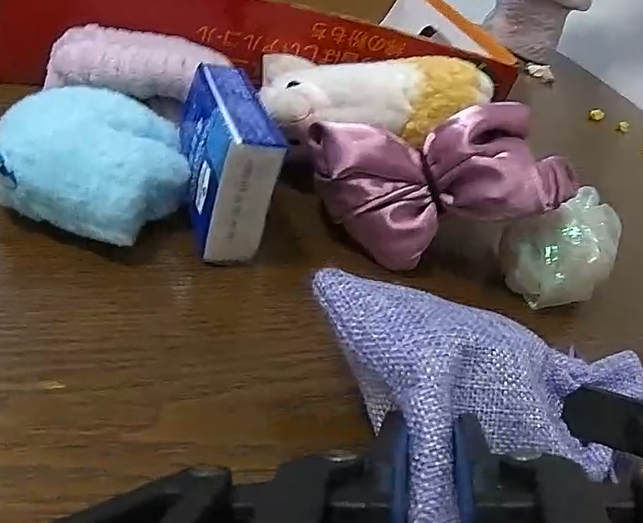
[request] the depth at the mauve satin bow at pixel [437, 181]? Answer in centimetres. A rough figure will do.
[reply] Roughly 26 cm from the viewpoint.
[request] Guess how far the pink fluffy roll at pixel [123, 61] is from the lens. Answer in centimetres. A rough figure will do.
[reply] Maybe 28 cm.
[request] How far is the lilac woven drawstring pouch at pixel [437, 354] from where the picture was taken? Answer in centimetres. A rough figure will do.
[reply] Its depth is about 16 cm.
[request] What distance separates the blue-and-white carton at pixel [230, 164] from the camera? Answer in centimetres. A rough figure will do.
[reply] It's about 22 cm away.
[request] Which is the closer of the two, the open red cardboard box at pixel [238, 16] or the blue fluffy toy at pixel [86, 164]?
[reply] That would be the blue fluffy toy.
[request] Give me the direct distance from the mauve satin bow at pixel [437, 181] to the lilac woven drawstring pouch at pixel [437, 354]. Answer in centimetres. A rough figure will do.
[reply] Straight line: 11 cm.
